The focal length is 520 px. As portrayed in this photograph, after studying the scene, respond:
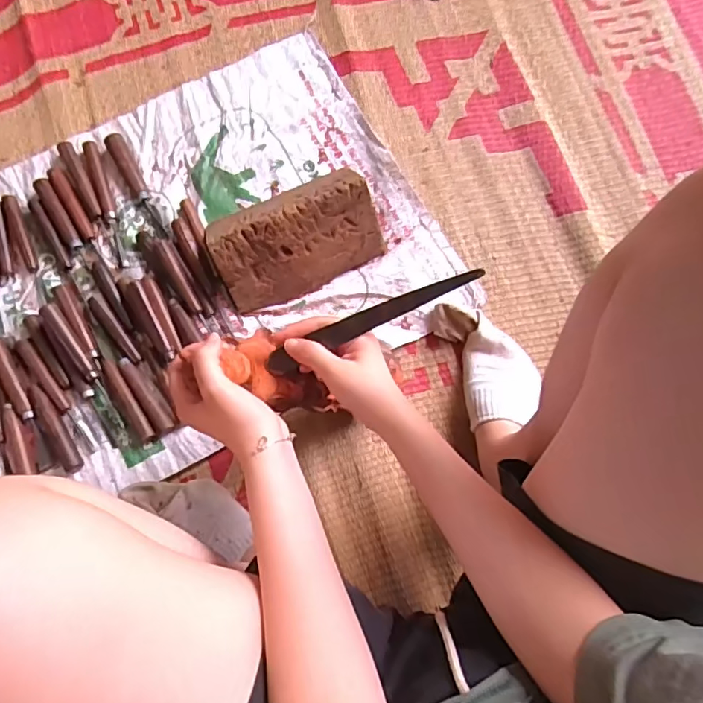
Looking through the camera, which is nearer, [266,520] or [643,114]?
[266,520]

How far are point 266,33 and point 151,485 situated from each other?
0.65 m

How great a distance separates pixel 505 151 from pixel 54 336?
63.6 cm

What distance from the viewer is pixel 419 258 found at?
669 millimetres

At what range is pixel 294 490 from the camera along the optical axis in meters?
0.40

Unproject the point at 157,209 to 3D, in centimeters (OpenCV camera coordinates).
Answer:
(-25.9, -18.9, 69.4)

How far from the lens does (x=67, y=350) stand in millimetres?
647

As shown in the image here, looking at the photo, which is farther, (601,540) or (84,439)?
(84,439)

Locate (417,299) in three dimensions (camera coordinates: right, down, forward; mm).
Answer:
(54, -42, 424)

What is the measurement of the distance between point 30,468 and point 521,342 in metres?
0.63

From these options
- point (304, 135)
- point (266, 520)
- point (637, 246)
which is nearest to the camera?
point (637, 246)

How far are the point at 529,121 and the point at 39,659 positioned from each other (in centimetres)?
76.0

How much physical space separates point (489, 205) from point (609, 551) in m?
0.48

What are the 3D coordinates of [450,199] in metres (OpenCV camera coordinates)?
(0.133, -0.203, 0.697)

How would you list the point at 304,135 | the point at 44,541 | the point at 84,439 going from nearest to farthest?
the point at 44,541, the point at 84,439, the point at 304,135

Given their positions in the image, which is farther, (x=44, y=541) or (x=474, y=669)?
(x=474, y=669)

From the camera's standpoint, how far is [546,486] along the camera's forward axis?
37.8cm

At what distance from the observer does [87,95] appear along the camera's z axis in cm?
73.8

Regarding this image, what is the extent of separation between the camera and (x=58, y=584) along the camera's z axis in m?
0.27

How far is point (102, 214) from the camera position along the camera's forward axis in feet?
2.27

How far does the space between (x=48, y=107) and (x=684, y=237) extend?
2.648 feet

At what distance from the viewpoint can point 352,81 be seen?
2.392 ft

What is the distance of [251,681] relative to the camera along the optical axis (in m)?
0.33
